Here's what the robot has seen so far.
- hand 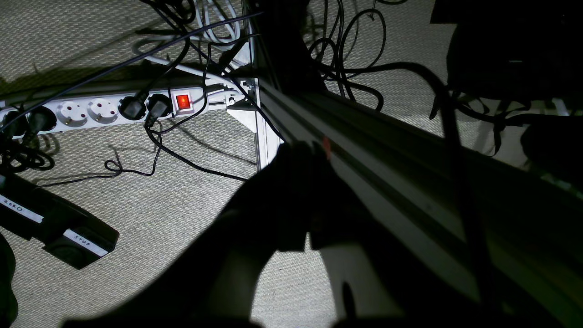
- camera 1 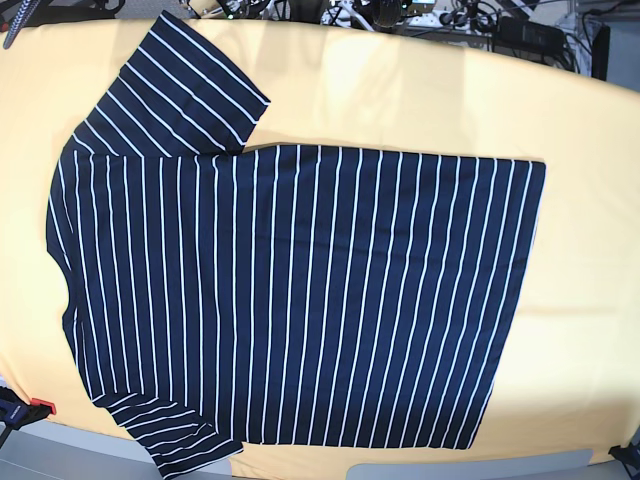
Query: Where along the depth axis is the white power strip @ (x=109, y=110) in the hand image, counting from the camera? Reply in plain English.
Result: The white power strip @ (x=109, y=110) in the hand image sits about 18.1 inches away.
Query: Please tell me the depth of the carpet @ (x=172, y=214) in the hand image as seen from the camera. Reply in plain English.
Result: It's roughly 25.5 inches from the lens.
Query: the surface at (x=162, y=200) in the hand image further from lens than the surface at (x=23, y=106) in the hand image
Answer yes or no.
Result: Yes.
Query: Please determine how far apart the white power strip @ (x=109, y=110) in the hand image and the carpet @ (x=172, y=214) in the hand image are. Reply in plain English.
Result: Estimated: 11.8 inches.
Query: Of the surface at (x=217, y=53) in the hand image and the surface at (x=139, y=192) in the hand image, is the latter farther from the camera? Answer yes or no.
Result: Yes.
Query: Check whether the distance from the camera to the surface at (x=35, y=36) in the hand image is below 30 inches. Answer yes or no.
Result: Yes.
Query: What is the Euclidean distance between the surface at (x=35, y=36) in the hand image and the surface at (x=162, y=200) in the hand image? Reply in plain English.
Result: That's roughly 15.4 inches.
